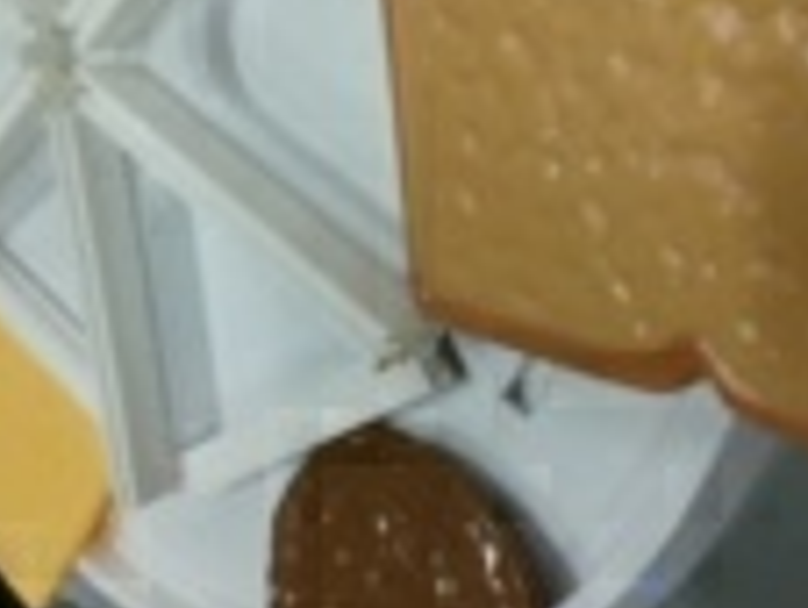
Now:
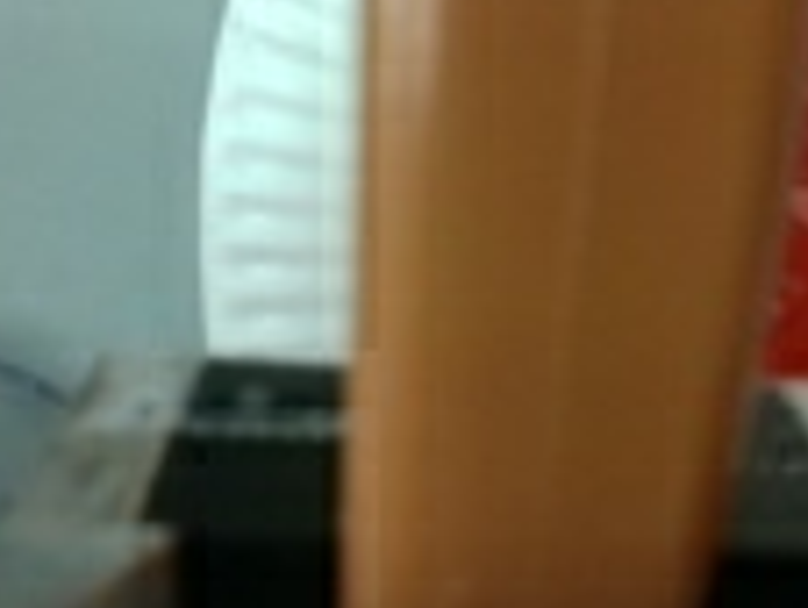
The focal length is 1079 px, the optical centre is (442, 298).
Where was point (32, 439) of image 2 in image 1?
out of view
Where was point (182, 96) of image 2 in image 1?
out of view
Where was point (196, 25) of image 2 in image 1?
out of view
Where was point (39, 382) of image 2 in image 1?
out of view
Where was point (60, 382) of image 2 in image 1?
out of view
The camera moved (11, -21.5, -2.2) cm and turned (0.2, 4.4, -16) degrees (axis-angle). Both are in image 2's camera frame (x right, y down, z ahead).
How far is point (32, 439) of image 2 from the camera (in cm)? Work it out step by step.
In image 1: out of view, so can't triangulate
Depth by eye ≈ 26.2 cm
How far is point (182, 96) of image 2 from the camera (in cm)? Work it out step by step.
In image 1: out of view, so can't triangulate
Depth by eye ≈ 22.8 cm
